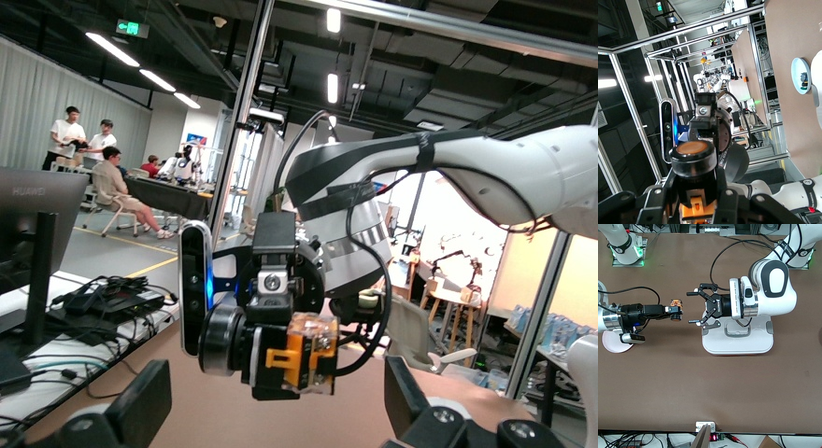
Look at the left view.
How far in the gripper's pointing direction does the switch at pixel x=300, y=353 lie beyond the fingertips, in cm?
roughly 9.6 cm
